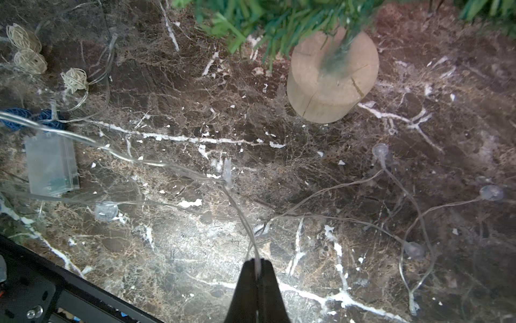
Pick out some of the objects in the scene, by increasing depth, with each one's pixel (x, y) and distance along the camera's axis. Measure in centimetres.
1. wooden cylinder base: [317, 96], 20.0 cm
2. clear plastic battery box: [52, 170], 23.7 cm

